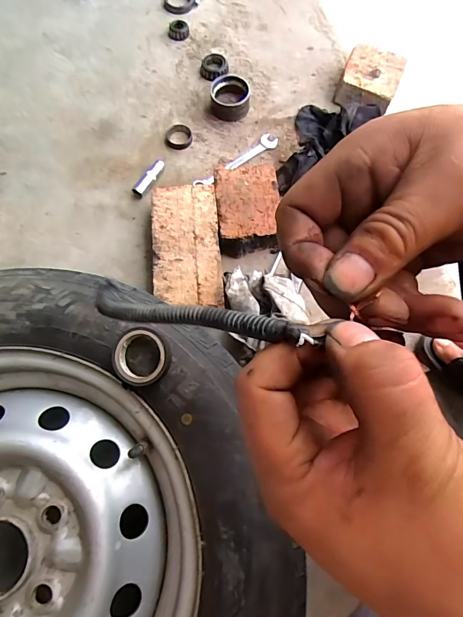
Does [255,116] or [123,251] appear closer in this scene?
[123,251]

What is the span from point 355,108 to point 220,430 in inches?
24.03

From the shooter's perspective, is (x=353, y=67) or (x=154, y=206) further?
(x=353, y=67)

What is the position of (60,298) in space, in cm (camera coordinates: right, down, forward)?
(-18.8, -1.1, 41.3)

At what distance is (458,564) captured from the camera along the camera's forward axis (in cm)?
10.8

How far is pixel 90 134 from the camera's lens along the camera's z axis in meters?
0.74

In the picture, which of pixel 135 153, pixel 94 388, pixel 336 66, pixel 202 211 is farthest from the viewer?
pixel 336 66

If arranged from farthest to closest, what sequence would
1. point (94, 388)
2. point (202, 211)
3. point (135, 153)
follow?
point (135, 153)
point (202, 211)
point (94, 388)

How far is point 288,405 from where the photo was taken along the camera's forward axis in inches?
5.68

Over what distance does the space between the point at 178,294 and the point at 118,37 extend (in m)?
0.62

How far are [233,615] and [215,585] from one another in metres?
0.03

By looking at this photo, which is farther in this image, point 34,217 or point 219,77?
point 219,77

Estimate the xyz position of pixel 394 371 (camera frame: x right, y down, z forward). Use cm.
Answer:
(5.2, 2.0, 11.8)

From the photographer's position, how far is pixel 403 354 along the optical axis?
122mm

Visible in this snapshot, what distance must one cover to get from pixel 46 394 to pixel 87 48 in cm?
75.2

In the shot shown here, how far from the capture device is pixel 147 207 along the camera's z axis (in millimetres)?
676

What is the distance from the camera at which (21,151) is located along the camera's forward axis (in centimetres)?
72.4

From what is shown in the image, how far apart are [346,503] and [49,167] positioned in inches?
30.69

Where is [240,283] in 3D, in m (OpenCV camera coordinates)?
(0.015, -0.041, 0.605)

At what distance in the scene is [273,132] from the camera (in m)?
0.74

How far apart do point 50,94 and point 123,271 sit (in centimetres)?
43.9

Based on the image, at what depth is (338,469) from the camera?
0.13m

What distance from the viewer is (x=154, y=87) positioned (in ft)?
2.52
